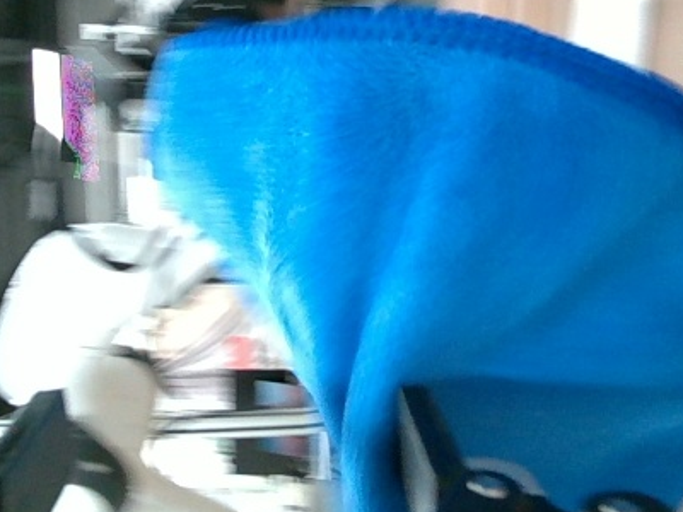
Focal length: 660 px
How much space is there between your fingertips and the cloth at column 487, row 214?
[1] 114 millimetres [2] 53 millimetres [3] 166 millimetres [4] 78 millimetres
[4]
